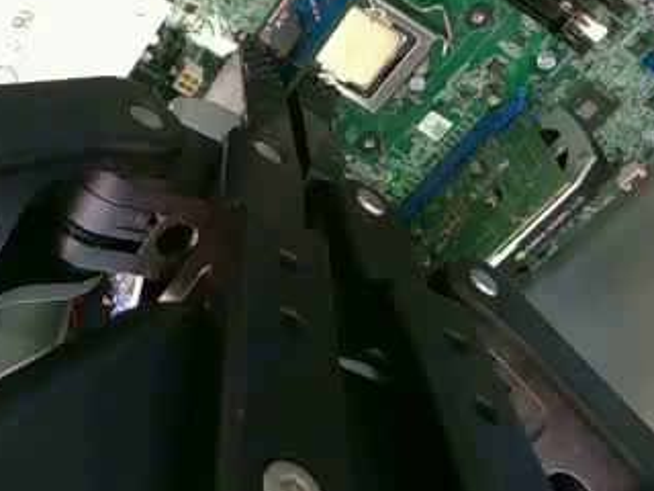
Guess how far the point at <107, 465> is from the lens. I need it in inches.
2.7 in
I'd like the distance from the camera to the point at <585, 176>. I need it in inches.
12.6 in
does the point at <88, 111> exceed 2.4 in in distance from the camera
Yes
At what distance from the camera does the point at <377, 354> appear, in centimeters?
10.0 cm
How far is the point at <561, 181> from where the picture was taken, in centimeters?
32.3 cm
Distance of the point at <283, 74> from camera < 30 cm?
Yes
